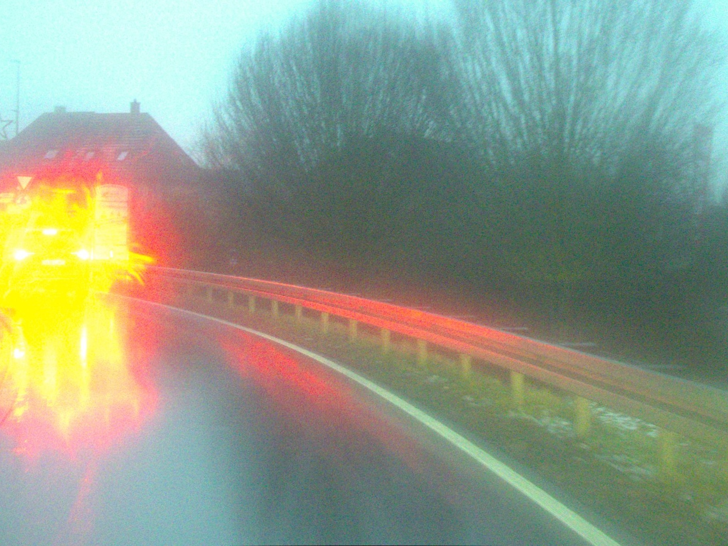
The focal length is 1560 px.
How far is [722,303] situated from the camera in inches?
1441

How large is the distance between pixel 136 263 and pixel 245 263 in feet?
28.6

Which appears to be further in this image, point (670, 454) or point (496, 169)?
point (496, 169)

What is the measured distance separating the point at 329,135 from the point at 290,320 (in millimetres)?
6911

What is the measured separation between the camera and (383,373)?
1836 centimetres

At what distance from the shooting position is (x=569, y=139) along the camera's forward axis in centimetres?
2313

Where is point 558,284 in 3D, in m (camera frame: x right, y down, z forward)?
(2.97, 0.17, 23.88)

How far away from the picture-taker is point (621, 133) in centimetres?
2277

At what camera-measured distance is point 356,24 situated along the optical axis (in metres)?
35.3

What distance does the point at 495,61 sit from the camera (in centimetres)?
2277

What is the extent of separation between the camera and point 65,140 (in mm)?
61277

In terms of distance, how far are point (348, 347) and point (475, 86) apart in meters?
4.22

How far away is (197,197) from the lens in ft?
141

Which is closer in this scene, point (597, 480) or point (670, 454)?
point (597, 480)

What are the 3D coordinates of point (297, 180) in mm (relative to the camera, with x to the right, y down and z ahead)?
(-1461, -2012, 34325)

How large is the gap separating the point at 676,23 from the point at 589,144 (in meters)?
2.27

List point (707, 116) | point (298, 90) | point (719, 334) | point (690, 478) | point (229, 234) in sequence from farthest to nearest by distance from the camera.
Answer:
point (229, 234) > point (719, 334) > point (298, 90) > point (707, 116) > point (690, 478)

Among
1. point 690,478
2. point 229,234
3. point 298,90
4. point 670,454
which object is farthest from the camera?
point 229,234

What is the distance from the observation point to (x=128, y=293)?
42483 mm

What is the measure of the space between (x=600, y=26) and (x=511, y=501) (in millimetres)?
15491

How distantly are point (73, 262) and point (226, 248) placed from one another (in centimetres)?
821

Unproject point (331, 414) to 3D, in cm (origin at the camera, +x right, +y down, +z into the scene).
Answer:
(-71, 306, 3386)

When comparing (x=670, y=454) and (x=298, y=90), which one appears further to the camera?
(x=298, y=90)
